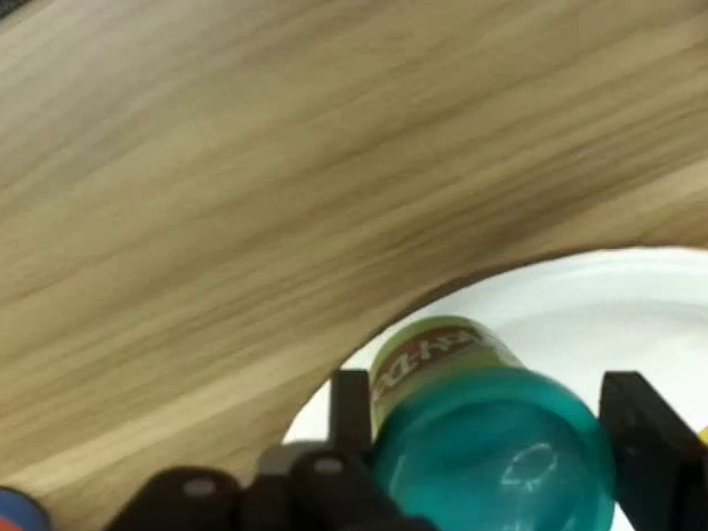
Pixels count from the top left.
How far is the spot at pixel <117, 243> from me, looking through this camera? Roughly is fine. Reply in plain English.
Measured from the camera, the spot at pixel <117, 243> is 24 centimeters away.
Please tell me the depth of the spot at pixel <175, 78> as seen from the camera. Roughly is fine. Reply in plain English.
From where the picture was taken, the spot at pixel <175, 78> is about 22 centimeters away.
Quick one: depth of the spot at pixel <119, 203>? Roughly is fine. Reply in plain English.
In this image, the depth of the spot at pixel <119, 203> is roughly 24 centimeters.
depth check: the spot at pixel <661, 244> beyond the spot at pixel <581, 403>? (yes/no)
Yes.
Report the depth value at the spot at pixel <353, 523>. Roughly is fine. Reply in plain English.
From the viewpoint of this photo, the spot at pixel <353, 523> is 10 centimeters away.
Distance of the spot at pixel <537, 98> from the lens? Roughly is fine. Reply in plain English.
The camera sees the spot at pixel <537, 98> at a depth of 23 centimeters.
